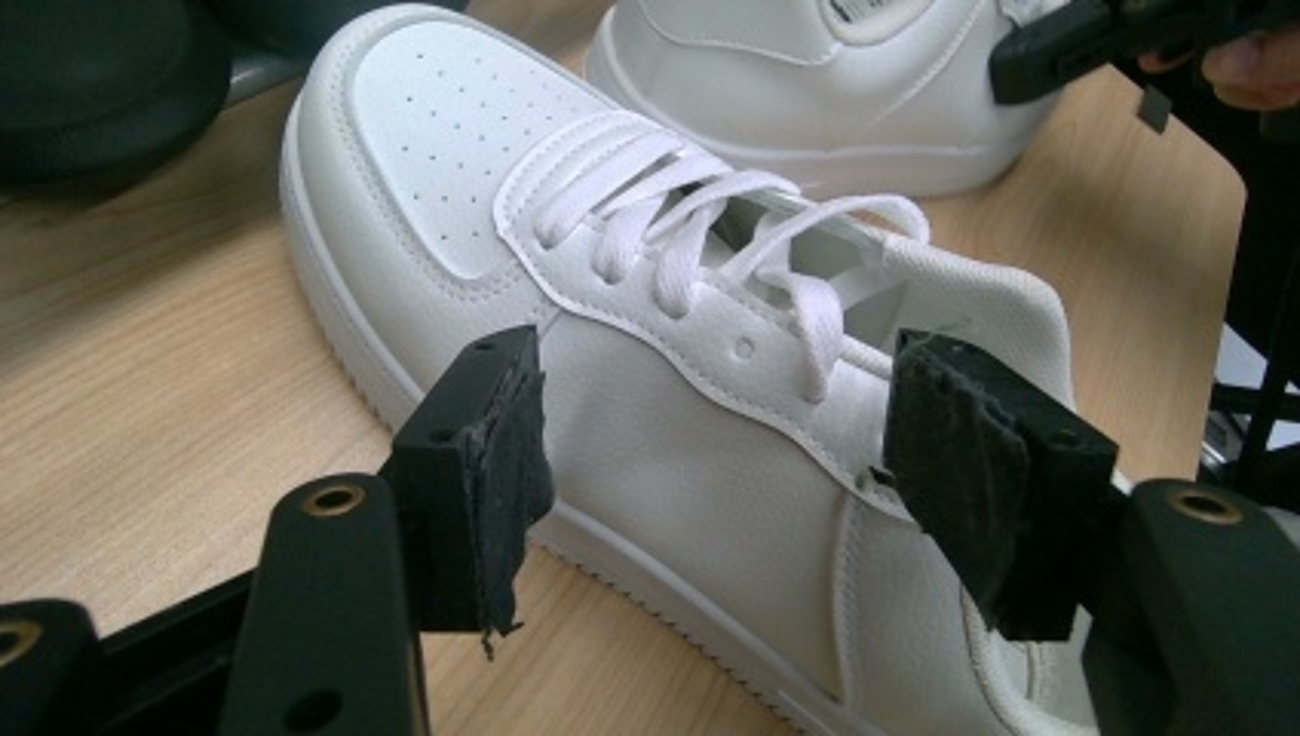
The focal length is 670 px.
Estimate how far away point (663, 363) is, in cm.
13.5
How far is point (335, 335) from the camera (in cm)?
17.5
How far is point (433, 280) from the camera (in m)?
0.15
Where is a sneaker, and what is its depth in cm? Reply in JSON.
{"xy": [498, 207], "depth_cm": 14.9}
